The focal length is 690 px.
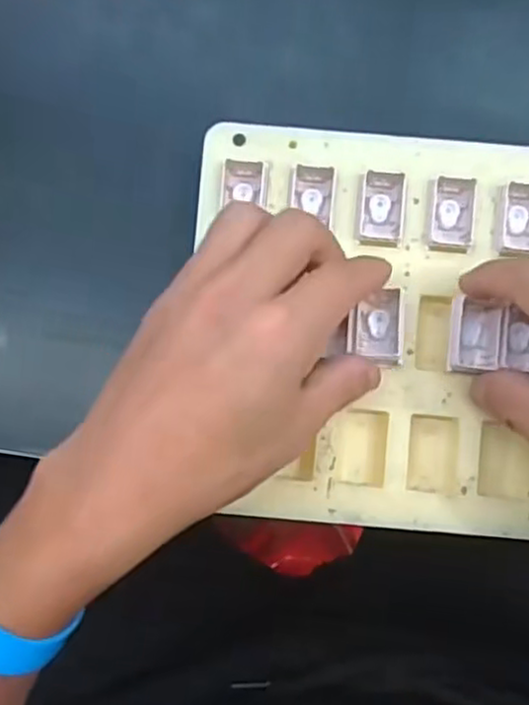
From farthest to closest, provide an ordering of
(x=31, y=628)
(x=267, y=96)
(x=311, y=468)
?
1. (x=267, y=96)
2. (x=311, y=468)
3. (x=31, y=628)

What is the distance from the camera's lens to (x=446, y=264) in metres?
0.32

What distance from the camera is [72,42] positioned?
0.37 meters

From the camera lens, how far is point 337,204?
324 millimetres

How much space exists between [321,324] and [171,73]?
0.609 ft

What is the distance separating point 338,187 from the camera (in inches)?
12.84

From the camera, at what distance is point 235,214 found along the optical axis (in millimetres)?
271

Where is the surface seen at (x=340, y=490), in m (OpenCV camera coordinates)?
(0.034, 0.063, 0.307)

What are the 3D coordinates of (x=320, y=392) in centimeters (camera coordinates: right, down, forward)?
(2.2, 1.7, 27.0)

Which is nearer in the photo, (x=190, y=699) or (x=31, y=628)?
(x=31, y=628)

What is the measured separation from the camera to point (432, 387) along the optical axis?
12.28 inches

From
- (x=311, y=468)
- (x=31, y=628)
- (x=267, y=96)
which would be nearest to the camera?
(x=31, y=628)

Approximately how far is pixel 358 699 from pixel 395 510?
13.4 cm

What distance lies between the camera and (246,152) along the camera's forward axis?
0.33 metres

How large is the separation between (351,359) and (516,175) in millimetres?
120

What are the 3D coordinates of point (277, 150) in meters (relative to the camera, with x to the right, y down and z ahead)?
(0.006, -0.092, 0.331)

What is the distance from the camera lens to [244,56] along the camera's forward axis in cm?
36.2

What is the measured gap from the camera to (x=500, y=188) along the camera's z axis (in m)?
0.33

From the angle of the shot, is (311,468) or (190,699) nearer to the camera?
(311,468)

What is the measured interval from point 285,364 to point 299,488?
3.51 inches

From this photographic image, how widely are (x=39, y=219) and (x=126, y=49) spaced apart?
0.10m

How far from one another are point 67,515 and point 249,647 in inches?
8.56
